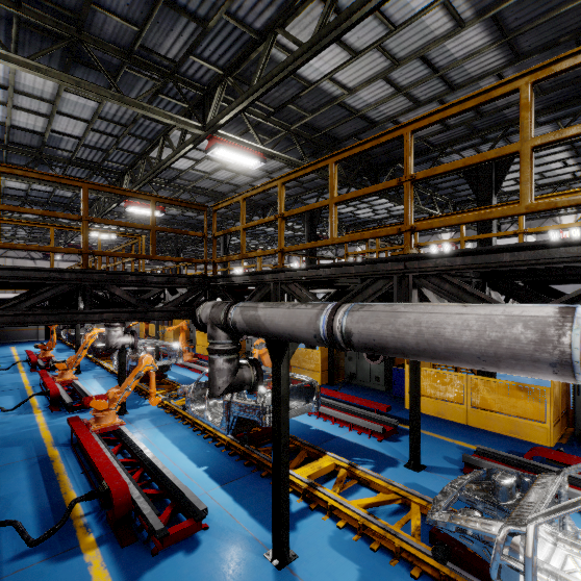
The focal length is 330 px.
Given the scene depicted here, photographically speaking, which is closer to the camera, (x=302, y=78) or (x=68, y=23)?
(x=68, y=23)

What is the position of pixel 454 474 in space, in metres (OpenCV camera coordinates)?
(3.52, 3.95, 7.04)

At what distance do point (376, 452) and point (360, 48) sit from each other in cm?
925

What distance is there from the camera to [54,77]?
21.6 ft

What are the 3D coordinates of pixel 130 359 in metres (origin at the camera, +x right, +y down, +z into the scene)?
(-6.52, 2.84, 13.53)

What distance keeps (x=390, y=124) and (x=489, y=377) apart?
8.44 m

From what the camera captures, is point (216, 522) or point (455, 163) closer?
point (455, 163)

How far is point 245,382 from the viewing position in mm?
5287

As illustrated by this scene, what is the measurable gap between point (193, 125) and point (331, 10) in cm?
427

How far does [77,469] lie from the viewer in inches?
286

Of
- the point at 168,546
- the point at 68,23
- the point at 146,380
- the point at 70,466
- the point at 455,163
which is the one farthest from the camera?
the point at 146,380

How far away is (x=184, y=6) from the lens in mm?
6330

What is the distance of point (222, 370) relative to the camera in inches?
199

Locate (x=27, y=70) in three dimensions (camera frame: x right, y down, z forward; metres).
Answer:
(-4.89, -4.08, 6.31)

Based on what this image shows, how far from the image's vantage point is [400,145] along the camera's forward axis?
39.1 feet

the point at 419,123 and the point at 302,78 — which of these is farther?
the point at 302,78

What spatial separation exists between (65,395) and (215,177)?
410 inches

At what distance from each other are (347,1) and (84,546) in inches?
399

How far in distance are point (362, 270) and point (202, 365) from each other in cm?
1533

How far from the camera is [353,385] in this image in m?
14.3

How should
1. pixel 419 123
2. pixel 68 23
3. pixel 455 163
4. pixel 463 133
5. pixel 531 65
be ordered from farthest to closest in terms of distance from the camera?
pixel 463 133, pixel 531 65, pixel 68 23, pixel 419 123, pixel 455 163

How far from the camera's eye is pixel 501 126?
10400 mm

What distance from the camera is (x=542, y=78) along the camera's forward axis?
8.42 feet
